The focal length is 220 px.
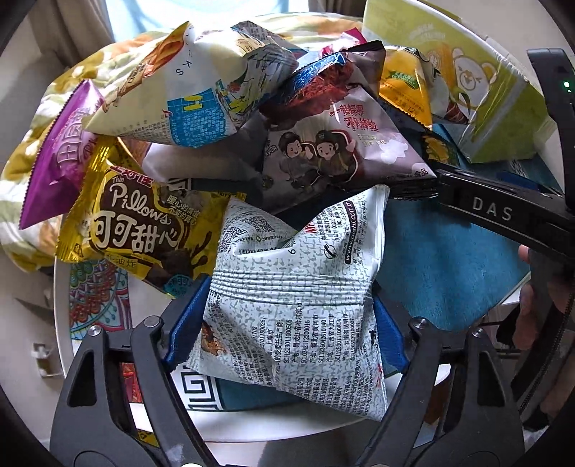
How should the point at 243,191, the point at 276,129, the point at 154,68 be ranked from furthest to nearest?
the point at 243,191, the point at 276,129, the point at 154,68

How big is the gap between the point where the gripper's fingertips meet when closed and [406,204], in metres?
0.10

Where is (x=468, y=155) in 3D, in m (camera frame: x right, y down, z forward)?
(0.186, -0.067, 0.162)

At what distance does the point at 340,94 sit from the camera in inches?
3.90

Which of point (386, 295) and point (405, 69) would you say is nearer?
point (386, 295)

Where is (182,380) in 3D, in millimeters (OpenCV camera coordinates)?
(-63, 97, 96)

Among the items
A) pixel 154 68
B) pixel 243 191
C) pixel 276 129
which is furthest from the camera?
pixel 243 191

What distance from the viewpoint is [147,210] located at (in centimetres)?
9.1

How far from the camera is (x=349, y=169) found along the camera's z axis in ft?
0.32

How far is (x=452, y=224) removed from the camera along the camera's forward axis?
5.31 inches

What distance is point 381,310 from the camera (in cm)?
8.0

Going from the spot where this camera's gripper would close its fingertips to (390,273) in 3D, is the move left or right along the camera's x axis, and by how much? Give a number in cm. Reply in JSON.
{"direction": "right", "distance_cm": 6.4}

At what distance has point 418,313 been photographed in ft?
0.36

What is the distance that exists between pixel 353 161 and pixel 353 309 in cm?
6.5

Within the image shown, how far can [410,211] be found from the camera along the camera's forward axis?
0.458 ft

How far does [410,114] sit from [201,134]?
0.14 meters

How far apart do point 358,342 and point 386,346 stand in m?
0.01

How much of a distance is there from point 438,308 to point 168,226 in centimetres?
16.6

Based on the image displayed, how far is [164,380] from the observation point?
42 mm

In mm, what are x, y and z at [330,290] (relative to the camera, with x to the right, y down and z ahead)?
(16, 26, 78)

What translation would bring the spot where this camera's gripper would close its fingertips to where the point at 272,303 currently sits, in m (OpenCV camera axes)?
(-0.005, -0.004, -0.053)

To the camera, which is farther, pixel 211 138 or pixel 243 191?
pixel 243 191

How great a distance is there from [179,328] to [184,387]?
0.230 ft

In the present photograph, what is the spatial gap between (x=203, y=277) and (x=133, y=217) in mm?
45

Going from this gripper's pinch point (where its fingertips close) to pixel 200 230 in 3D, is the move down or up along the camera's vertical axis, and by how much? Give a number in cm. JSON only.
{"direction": "up", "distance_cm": 3.0}

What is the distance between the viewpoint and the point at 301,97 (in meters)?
0.10
